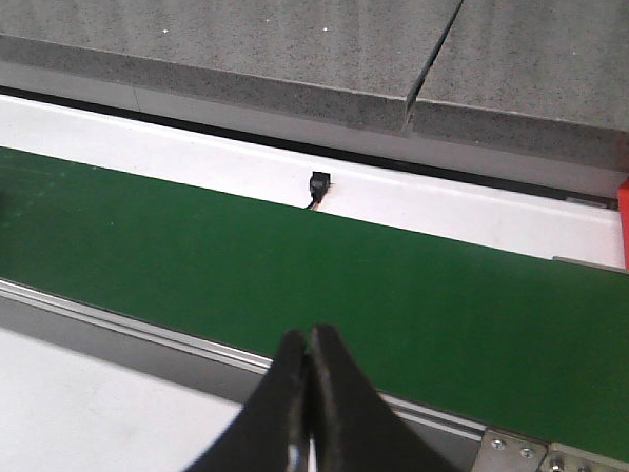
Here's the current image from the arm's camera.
Range to pixel (288, 193)?
Answer: About 57.1 cm.
Please tell me whether pixel (182, 111) or pixel (544, 469) is farther from the camera.
Answer: Pixel (182, 111) is further away.
please estimate depth for pixel (436, 317)
Answer: Roughly 35.7 cm.
What's the distance from my viewpoint to pixel (608, 156)?
Answer: Roughly 49.4 cm.
i need the depth for pixel (435, 262)
Answer: I'd say 39.5 cm.
How far is pixel (435, 262) located from pixel (15, 402)?
Answer: Roughly 33.5 cm in a straight line.
Please tell me the depth of pixel (15, 402) as seen from the camera.
Answer: That's 39.3 cm.
